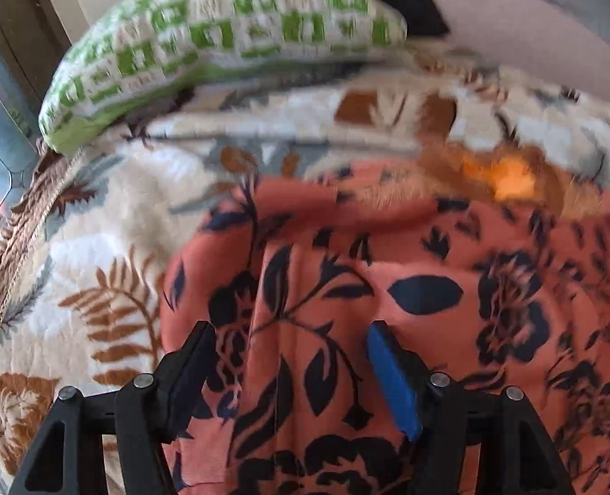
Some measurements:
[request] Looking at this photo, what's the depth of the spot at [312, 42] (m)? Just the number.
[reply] 0.235
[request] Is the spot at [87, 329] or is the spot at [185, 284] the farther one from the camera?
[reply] spot at [87, 329]
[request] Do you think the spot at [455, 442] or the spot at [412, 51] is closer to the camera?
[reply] spot at [455, 442]
